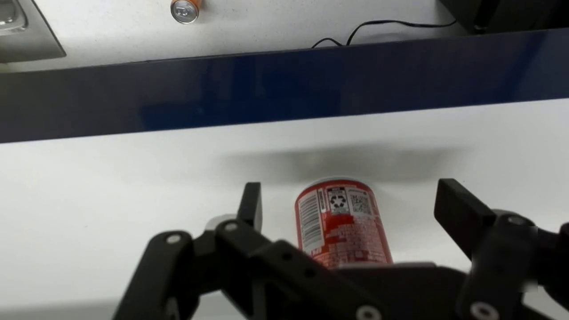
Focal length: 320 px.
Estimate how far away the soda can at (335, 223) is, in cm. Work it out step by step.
True size ≈ 5.4 cm
Opposite edges: (296, 227), (380, 219)
Size in the image = √((380 − 296)² + (227 − 219)²) = 84 px
Depth = focal length × true size ÷ size in the image = 320 × 5.4 ÷ 84 = 20.6 cm
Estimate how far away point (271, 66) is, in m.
0.216
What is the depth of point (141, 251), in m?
0.271
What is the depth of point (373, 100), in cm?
18.7
